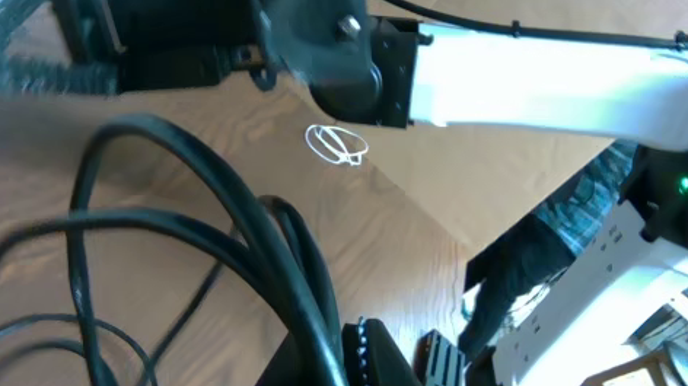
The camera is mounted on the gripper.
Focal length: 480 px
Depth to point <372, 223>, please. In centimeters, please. Roughly 83.0 centimeters.
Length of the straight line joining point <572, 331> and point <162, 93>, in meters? Just about 0.597 meters.
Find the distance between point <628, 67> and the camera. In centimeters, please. About 26.0 centimeters from the camera.
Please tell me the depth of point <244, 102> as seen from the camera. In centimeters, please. It's roughly 82.5 centimeters from the lens.
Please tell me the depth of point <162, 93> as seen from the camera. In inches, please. 26.9 inches.
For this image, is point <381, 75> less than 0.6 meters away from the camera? yep
